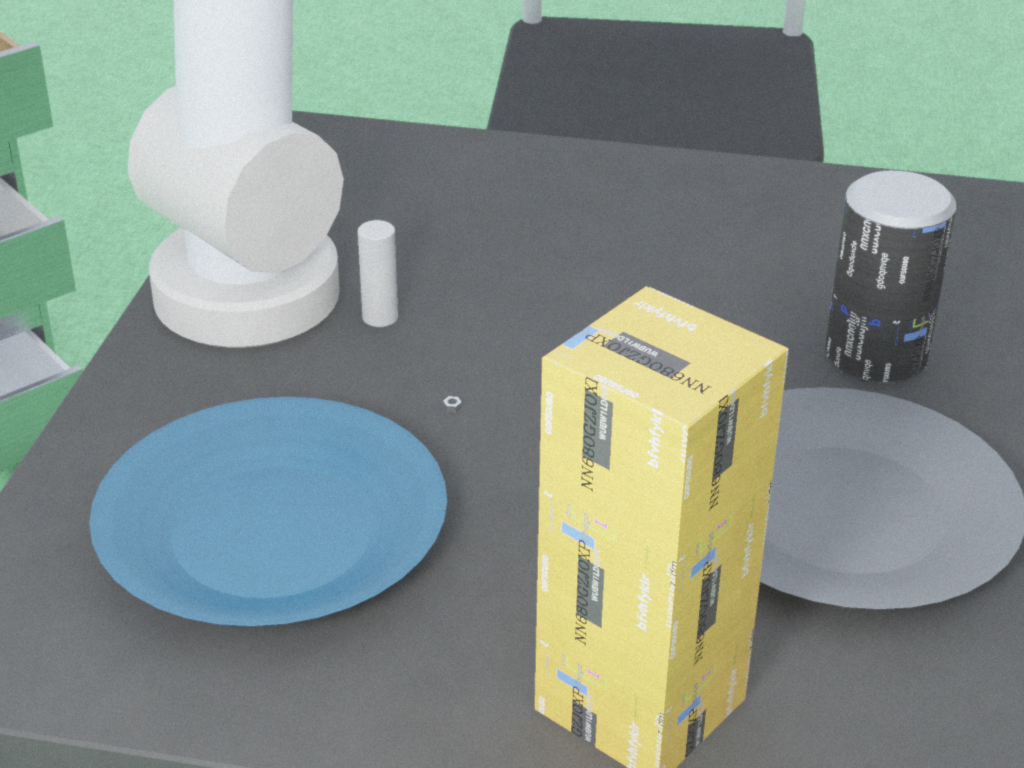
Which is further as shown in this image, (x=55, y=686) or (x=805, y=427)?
(x=805, y=427)

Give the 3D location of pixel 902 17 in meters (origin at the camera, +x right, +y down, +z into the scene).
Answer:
(0.829, -0.778, 3.657)

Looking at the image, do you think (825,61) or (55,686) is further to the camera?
(825,61)

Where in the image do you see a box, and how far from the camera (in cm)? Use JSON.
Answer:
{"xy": [652, 524], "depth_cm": 74.2}

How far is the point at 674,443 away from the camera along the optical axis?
709 mm

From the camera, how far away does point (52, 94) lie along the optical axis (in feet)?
10.949

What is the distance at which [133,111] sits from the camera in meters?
3.282

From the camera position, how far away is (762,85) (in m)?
2.361

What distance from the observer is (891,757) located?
2.769ft

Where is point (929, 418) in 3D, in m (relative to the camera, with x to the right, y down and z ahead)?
(0.252, 0.021, 1.040)

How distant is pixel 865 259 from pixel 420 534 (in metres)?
0.325

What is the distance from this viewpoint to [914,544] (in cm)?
96.5

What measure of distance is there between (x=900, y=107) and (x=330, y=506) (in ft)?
8.378

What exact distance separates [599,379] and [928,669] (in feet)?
0.940

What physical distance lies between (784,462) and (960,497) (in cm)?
10.3

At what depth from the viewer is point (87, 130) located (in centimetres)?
321.8

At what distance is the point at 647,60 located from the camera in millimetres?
2422

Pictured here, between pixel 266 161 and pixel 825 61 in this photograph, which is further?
pixel 825 61
